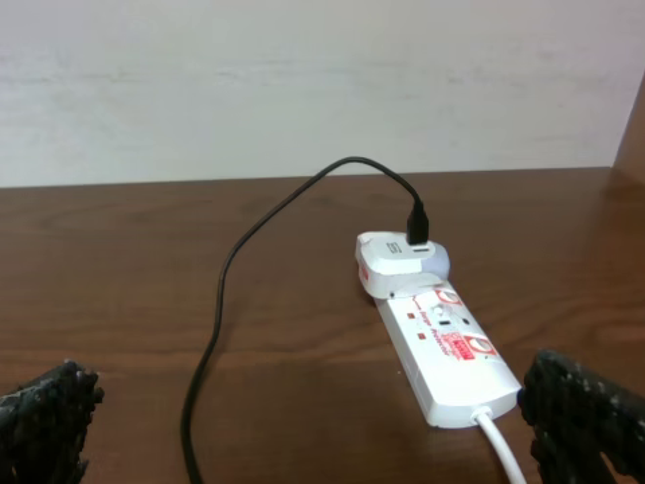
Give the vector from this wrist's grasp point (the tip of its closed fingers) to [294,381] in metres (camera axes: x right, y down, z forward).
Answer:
(-0.014, 0.065, 0.217)

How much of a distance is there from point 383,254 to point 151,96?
0.38m

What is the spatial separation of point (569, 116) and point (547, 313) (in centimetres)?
39.5

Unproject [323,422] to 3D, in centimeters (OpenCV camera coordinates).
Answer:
(0.0, 11.7, 28.4)

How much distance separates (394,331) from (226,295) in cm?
15.4

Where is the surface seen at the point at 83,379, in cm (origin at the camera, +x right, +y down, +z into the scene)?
(-5.3, 3.0, 9.3)

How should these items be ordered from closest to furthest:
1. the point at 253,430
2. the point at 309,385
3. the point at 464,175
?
1. the point at 253,430
2. the point at 309,385
3. the point at 464,175

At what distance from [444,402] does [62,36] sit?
0.55 m

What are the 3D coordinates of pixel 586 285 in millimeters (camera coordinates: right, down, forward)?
(251, 42, 429)

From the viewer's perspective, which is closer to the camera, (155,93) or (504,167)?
(155,93)

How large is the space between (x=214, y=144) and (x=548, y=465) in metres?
0.56

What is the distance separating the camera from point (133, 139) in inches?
22.16

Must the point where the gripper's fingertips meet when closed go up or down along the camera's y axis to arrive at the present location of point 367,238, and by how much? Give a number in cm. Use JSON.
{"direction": "up", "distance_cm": 3.7}

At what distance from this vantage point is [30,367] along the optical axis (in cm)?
30.7

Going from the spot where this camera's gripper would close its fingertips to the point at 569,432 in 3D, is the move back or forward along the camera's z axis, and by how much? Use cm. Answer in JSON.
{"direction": "back", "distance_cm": 1.7}

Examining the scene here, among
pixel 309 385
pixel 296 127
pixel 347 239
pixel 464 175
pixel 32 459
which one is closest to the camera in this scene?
pixel 32 459

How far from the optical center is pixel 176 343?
0.34 metres

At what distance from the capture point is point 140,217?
0.51 m

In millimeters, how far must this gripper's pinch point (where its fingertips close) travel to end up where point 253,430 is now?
204

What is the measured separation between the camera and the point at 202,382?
30.6cm

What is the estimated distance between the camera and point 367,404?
298 mm

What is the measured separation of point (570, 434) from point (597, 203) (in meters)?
0.61

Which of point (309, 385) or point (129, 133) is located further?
point (129, 133)

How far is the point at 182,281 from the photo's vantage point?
0.41 metres

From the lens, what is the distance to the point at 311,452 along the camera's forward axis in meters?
0.27

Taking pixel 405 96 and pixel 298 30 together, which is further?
pixel 405 96

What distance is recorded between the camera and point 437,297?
35.3cm
